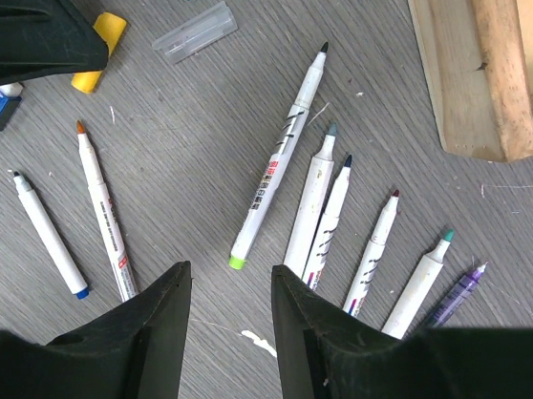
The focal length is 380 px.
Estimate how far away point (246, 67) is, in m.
0.201
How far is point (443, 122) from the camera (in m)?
0.200
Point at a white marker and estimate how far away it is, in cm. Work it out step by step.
Location: (59, 253)
Edge pixels: (14, 172), (83, 297)
Size in pixels = √((83 − 14)² + (297 − 172)²) = 143 px
Actual size ≈ 8.4 cm
Distance from the camera = focal length × actual size ÷ size in pixels = 380 × 8.4 ÷ 143 = 22.3 cm
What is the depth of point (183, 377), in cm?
26.0
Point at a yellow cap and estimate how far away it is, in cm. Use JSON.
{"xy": [110, 26], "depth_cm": 18.7}
